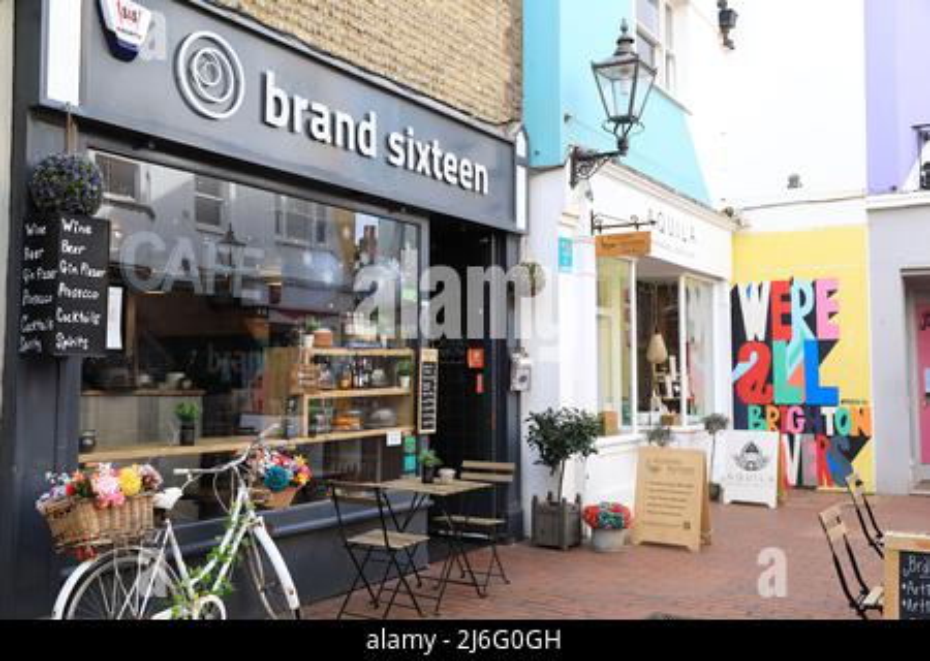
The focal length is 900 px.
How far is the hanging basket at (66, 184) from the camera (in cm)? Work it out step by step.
Endpoints: (28, 184), (103, 184)
True size ≈ 35.7 cm
Apparent size = 103 - 28 = 75 px
Depth = focal length · true size / apparent size = 900 · 35.7 / 75 = 428.4 cm
